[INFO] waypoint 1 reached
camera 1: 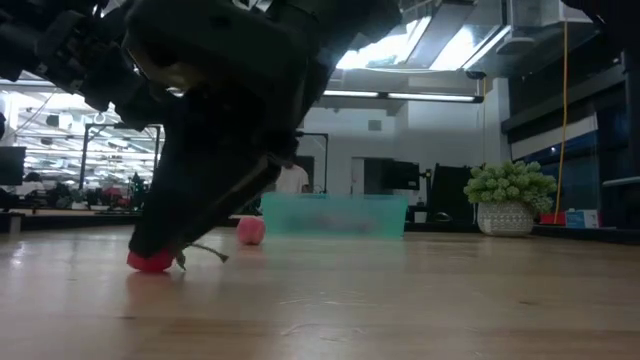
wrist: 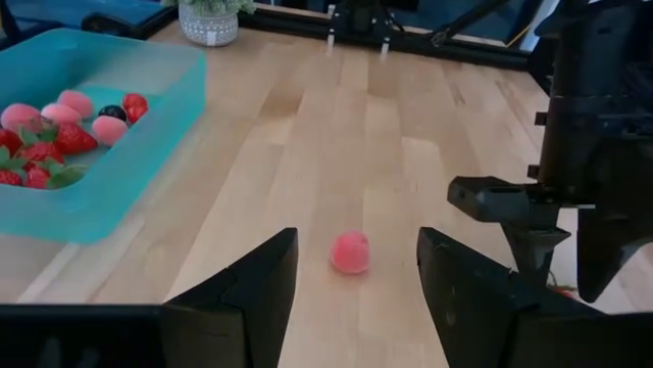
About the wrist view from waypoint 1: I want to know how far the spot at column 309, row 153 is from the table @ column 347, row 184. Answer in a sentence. The real-world distance between the spot at column 309, row 153 and the table @ column 347, row 184 is approximately 6.4 centimeters.
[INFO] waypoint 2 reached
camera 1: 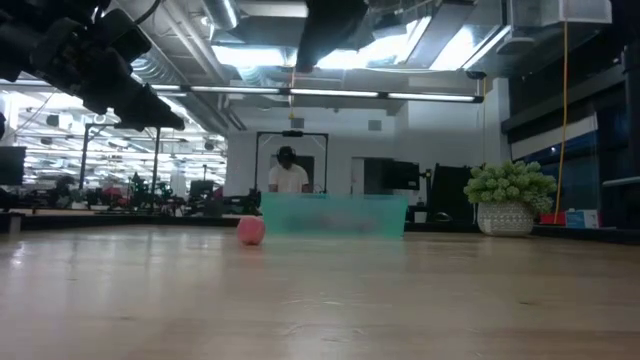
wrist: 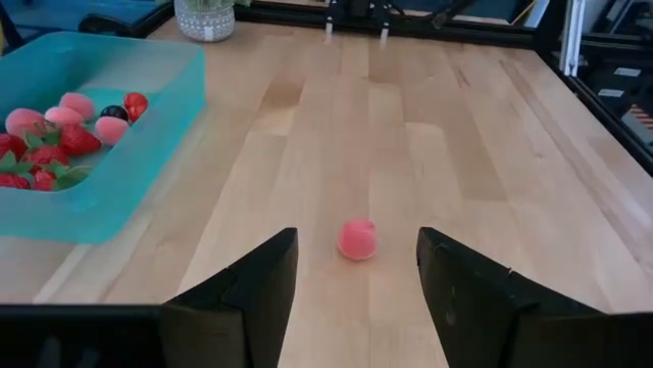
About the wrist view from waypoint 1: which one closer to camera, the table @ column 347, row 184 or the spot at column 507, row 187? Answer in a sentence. The nearer to the camera, of the table @ column 347, row 184 and the spot at column 507, row 187, is the spot at column 507, row 187.
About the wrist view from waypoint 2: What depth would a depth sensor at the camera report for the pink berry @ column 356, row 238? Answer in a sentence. The pink berry @ column 356, row 238 has a depth from the camera of 25.8 centimeters.
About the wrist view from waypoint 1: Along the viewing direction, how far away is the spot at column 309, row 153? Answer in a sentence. The picture puts the spot at column 309, row 153 at a depth of 38.1 centimeters.
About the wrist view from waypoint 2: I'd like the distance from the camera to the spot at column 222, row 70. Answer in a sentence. Looking through the camera, the spot at column 222, row 70 is about 49.2 centimeters away.
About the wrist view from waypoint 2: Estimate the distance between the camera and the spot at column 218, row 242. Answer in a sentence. The range from the camera to the spot at column 218, row 242 is 27.2 centimeters.
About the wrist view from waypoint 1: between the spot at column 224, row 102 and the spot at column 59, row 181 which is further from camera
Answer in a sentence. Of the spot at column 224, row 102 and the spot at column 59, row 181, the one farther from the camera is the spot at column 224, row 102.
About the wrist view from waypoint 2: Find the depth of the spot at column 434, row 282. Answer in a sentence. The camera sees the spot at column 434, row 282 at a depth of 9.0 centimeters.
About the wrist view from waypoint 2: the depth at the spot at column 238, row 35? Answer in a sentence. The range from the camera to the spot at column 238, row 35 is 59.5 centimeters.
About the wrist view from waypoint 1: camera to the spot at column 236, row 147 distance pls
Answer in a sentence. Along the camera's viewing axis, the spot at column 236, row 147 is 37.3 centimeters out.
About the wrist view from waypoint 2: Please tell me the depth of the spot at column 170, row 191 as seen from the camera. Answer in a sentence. In camera coordinates, the spot at column 170, row 191 has a depth of 30.9 centimeters.
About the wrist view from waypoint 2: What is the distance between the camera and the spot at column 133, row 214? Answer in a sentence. Looking through the camera, the spot at column 133, row 214 is about 28.7 centimeters away.
